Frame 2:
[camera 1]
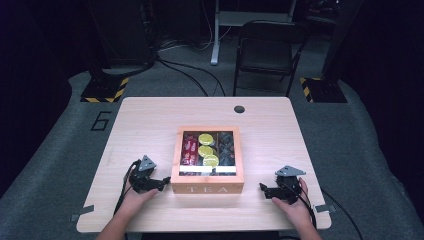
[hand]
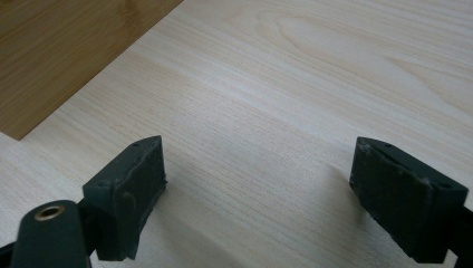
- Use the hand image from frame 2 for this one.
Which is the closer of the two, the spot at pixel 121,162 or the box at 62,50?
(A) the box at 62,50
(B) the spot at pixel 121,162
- B
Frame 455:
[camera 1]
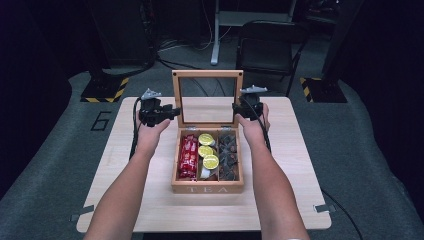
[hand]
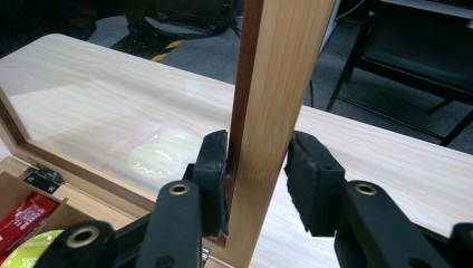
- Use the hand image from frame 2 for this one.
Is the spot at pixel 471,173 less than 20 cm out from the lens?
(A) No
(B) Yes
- B
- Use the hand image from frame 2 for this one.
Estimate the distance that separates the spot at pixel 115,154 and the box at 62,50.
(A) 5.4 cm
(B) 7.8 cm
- A
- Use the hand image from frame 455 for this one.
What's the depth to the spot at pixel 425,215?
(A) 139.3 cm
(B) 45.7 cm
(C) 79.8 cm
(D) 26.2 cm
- D
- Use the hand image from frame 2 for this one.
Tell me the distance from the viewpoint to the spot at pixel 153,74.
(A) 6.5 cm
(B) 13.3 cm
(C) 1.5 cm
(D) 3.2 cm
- B
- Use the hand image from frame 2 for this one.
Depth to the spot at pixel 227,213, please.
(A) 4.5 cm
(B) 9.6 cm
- B
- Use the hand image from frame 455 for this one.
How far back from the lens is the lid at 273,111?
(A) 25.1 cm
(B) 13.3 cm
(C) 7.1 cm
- C
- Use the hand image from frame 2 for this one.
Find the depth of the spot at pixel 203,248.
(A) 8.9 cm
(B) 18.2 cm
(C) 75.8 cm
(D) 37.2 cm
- A
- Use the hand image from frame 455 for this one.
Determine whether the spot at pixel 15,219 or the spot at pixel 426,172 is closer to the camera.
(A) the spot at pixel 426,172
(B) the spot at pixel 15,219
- B
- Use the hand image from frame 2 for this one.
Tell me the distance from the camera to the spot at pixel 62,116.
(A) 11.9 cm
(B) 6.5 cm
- A
